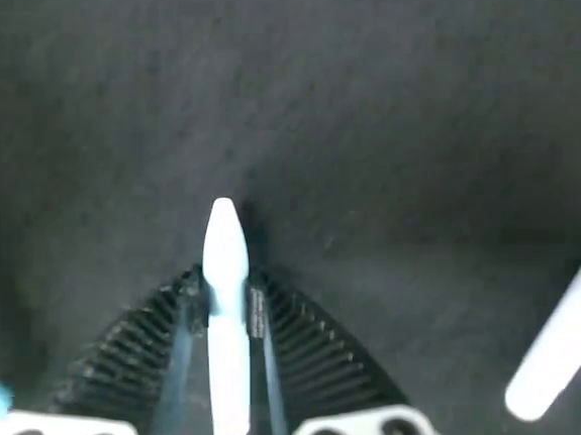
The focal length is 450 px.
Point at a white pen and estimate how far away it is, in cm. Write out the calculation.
Location: (224, 262)
Endpoints: (207, 333), (246, 333)
Span in pixels = 246 - 207 = 39 px
Physical span ≈ 1.1 cm
Depth = focal length · physical span / span in pixels = 450 · 1.1 / 39 = 12.7 cm
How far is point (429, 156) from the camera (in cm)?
10.9
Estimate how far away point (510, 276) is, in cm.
12.4
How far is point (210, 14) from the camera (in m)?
0.097
